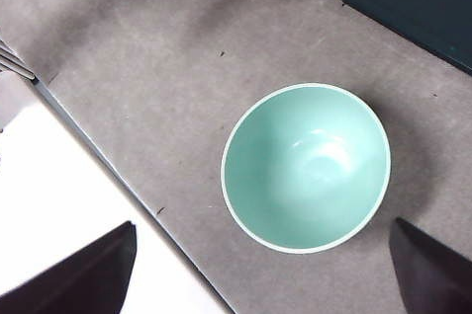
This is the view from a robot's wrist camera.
If the gripper were to line up with the bowl located at 306,167, would it shift left or right?
Right.
How much does the wrist need to advance for the fingertips to be even with the bowl located at 306,167? A rough figure will do. Say it as you would aloud.
Twenty-two centimetres.
